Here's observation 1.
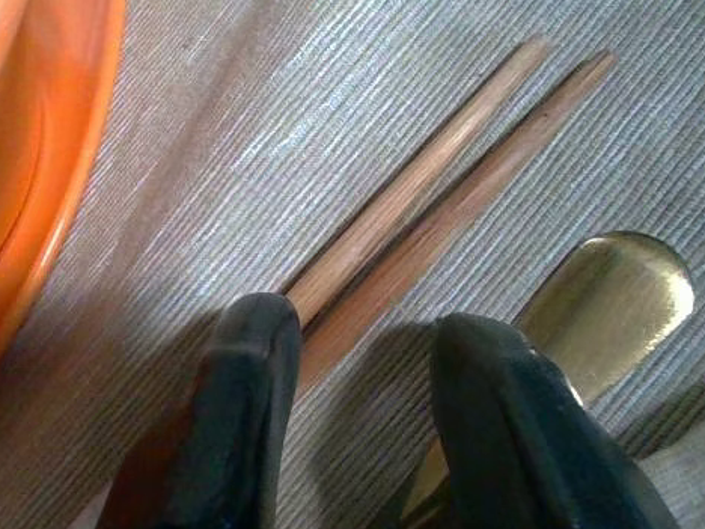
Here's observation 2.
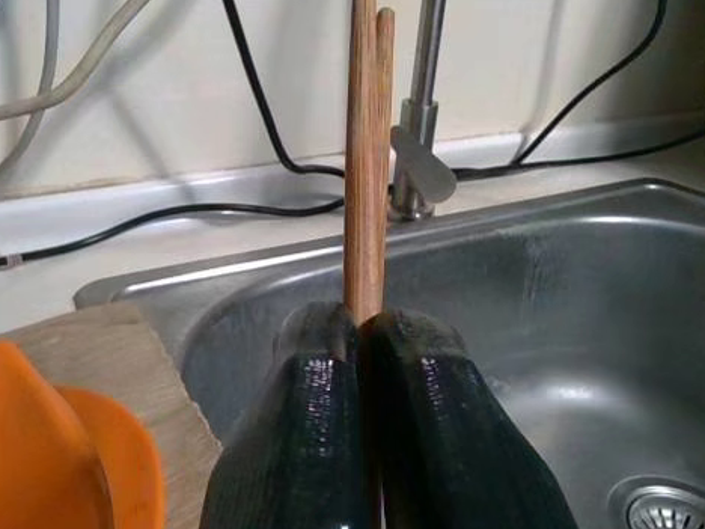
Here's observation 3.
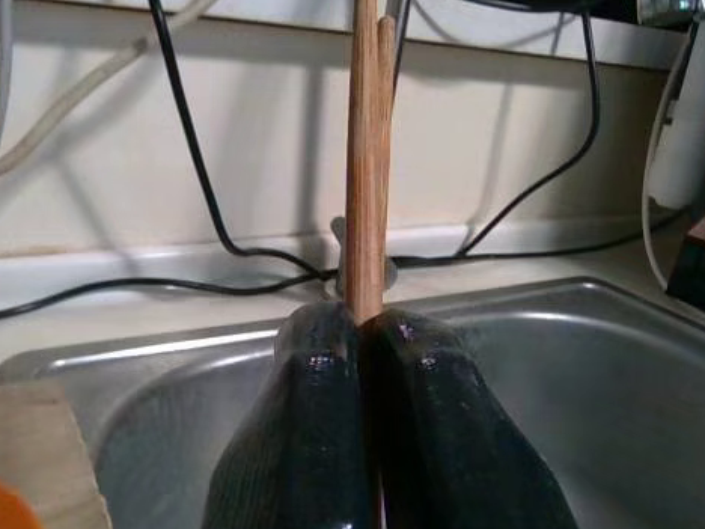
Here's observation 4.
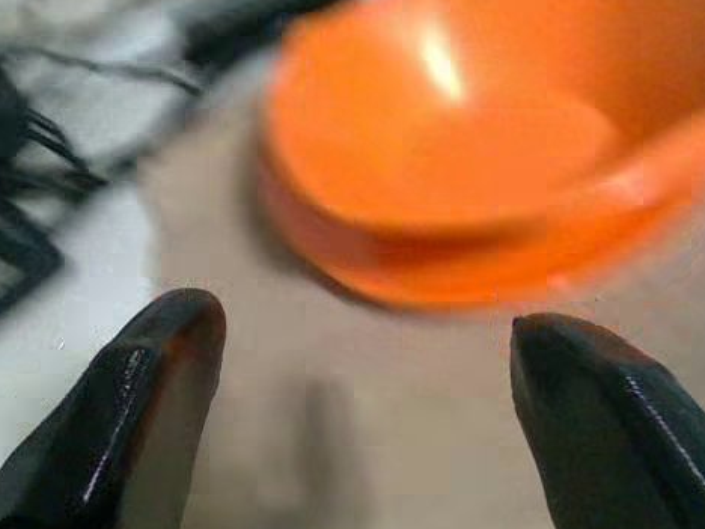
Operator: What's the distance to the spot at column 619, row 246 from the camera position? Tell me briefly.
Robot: 8.9 inches or so.
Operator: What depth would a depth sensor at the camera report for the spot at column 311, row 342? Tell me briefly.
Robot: I'd estimate 9.3 inches.
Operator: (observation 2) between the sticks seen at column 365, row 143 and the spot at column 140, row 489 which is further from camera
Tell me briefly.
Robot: Farther: the spot at column 140, row 489
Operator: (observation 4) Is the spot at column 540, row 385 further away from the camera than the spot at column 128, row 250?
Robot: no
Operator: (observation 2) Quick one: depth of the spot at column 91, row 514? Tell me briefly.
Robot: Depth: 6.3 inches.
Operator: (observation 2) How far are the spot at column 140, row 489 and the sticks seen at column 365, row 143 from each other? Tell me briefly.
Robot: ~6.3 inches
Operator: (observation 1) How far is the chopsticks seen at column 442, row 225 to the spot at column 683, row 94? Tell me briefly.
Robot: 1.8 inches
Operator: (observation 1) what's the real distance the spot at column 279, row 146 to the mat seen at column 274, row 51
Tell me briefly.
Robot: 0.9 inches or so.
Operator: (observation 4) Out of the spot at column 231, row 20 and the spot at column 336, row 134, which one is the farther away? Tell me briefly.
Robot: The spot at column 231, row 20.
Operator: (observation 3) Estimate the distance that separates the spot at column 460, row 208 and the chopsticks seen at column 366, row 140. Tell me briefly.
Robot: approx 19.7 inches
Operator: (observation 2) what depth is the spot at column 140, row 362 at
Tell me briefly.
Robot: 11.4 inches from the camera.
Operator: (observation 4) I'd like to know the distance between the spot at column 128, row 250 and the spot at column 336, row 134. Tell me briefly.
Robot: roughly 5.6 inches
